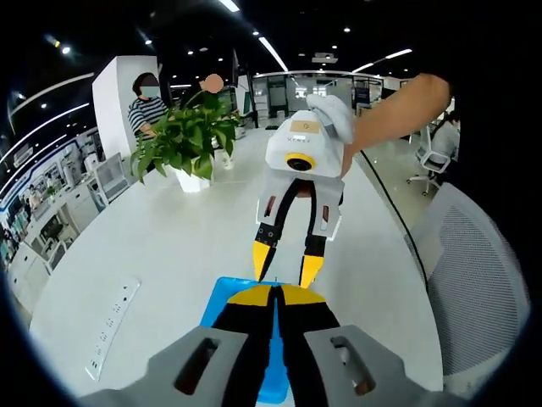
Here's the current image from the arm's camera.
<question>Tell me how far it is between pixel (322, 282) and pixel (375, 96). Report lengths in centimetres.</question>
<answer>Roughly 609.4 centimetres.</answer>
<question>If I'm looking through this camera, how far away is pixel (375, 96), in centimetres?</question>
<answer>Roughly 418.7 centimetres.</answer>
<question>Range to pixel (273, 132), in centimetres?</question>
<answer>Roughly 133.0 centimetres.</answer>
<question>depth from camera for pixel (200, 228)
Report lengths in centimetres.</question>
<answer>Roughly 43.0 centimetres.</answer>
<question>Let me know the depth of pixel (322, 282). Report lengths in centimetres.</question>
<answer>Roughly 27.6 centimetres.</answer>
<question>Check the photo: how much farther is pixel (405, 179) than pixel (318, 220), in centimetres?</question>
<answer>Roughly 183.4 centimetres.</answer>
